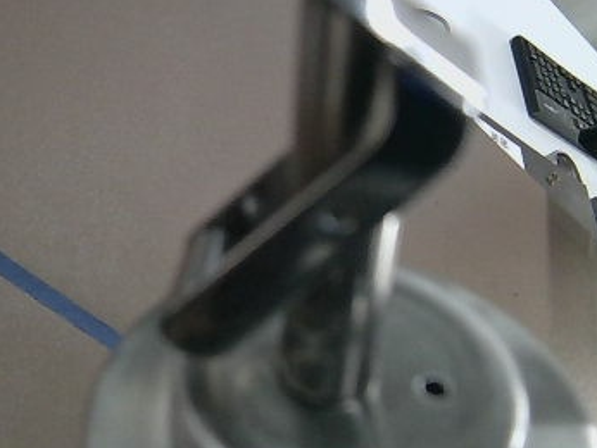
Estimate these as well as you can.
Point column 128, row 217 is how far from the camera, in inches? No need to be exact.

The depth is 16 in.

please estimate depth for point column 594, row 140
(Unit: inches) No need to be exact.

Point column 594, row 140 sits about 31 in away.

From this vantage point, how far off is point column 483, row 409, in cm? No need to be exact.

Its depth is about 14 cm.

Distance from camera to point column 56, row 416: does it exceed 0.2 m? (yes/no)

Yes

